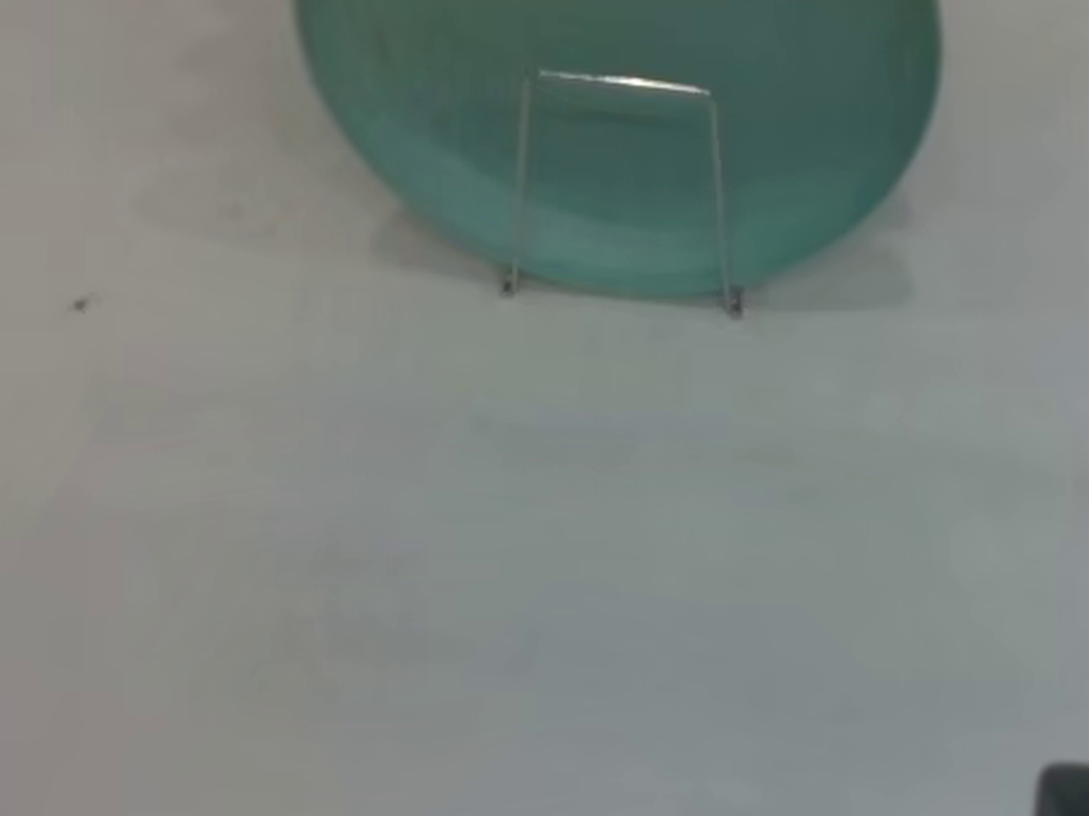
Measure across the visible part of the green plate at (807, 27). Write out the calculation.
Actual size ≈ 20.8 cm
Opposite edges: (333, 113), (931, 113)
Size in pixels = 931 - 333 = 598 px
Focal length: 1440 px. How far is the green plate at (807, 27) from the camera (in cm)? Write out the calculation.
Distance = focal length × actual size / size in pixels = 1440 × 20.8 / 598 = 50.1 cm
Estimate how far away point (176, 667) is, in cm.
44.9
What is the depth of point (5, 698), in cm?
44.1
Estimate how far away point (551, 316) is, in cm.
52.6
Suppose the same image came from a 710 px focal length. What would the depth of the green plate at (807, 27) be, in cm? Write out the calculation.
Distance = focal length × actual size / size in pixels = 710 × 20.8 / 598 = 24.7 cm
